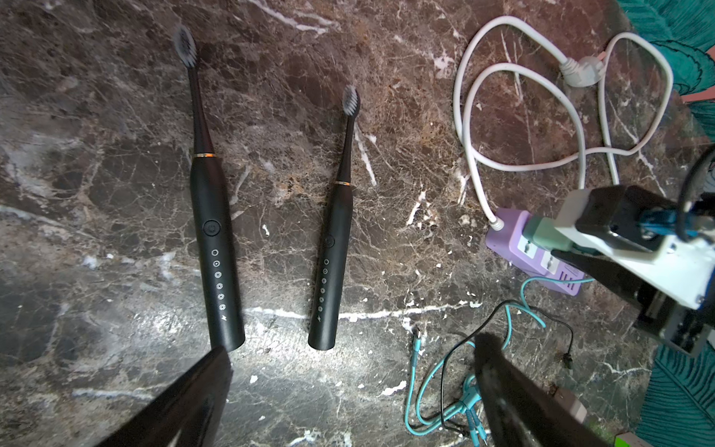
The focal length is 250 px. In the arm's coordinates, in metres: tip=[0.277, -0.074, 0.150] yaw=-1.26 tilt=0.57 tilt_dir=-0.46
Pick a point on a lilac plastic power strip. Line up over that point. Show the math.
Lilac plastic power strip: at (518, 247)
Where the gripper would land: (288, 267)
Error right in the image ≈ 0.254 m
Error up in the image ≈ 0.002 m
Image right, in the arm's axes = (cos(yaw), sin(yaw)) = (cos(-1.26), sin(-1.26)) = (0.306, -0.952)
Image up, in the arm's axes = (-sin(yaw), cos(yaw)) = (0.952, 0.306)
Move = error right * image right + error up * image up = 0.254 * (0.306, -0.952) + 0.002 * (0.952, 0.306) = (0.080, -0.241) m
New position = tip + move = (0.277, -0.074) + (0.080, -0.241) = (0.357, -0.315) m
Length of the move = sqrt(0.080^2 + (-0.241)^2) = 0.254 m
Lined up before moving (within 0.02 m)? 0.254 >= 0.02, so no
